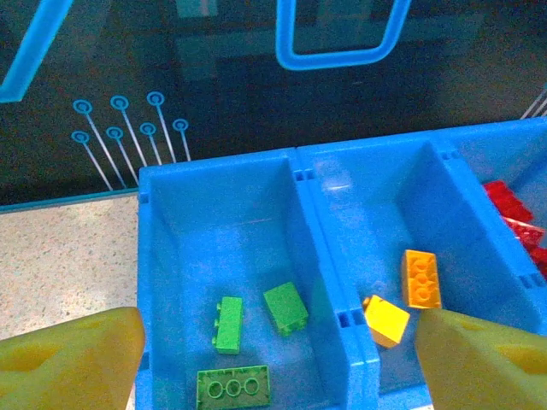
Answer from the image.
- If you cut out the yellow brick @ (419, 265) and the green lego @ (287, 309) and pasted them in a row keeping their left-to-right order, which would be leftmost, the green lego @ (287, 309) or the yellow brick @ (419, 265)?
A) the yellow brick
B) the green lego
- B) the green lego
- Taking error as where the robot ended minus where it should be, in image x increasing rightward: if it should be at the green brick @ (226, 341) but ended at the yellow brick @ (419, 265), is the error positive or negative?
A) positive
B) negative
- A) positive
